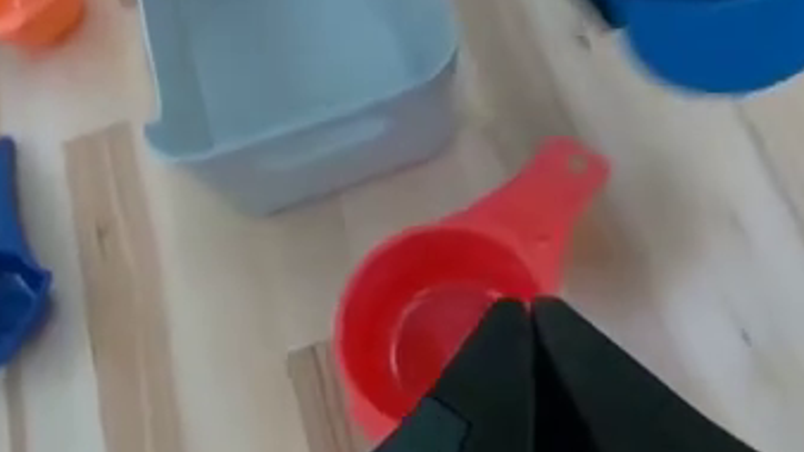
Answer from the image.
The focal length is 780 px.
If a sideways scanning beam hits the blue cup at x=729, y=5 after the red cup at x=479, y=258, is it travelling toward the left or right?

right

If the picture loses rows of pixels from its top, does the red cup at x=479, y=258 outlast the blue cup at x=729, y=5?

yes

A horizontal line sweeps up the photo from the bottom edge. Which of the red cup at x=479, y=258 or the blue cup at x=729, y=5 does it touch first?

the red cup

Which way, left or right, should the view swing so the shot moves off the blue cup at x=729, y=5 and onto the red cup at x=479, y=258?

left

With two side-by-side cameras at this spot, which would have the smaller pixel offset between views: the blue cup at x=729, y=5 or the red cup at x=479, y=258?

the red cup

